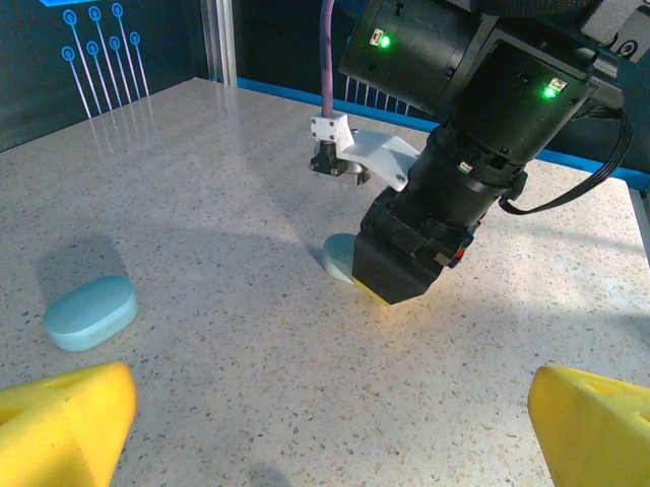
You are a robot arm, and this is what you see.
What's the distance to the surface at (147, 253) from the camera position?
(1) 49.5 centimetres
(2) 35.0 centimetres
2
What's the distance to the surface at (413, 210) from the camera position?
(1) 5.8 centimetres
(2) 25.3 centimetres
(3) 15.5 centimetres
(4) 9.5 centimetres
2
What's the distance to the surface at (199, 366) from the camera position?
(1) 26.6 centimetres
(2) 10.4 centimetres
(3) 16.6 centimetres
(4) 42.6 centimetres
1
What's the distance to the surface at (311, 200) from the camera position?
(1) 43.1 centimetres
(2) 13.8 centimetres
(3) 24.4 centimetres
(4) 76.1 centimetres
1
What's the distance to the surface at (329, 323) from the camera position?
(1) 76.4 centimetres
(2) 30.2 centimetres
(3) 19.0 centimetres
(4) 48.0 centimetres
2
What's the distance to the surface at (381, 143) from the camera position?
(1) 27.7 centimetres
(2) 12.9 centimetres
(3) 59.3 centimetres
1
What depth would a depth sensor at the camera report for the surface at (449, 291)?
(1) 4.6 centimetres
(2) 17.3 centimetres
(3) 33.5 centimetres
(4) 8.9 centimetres
3
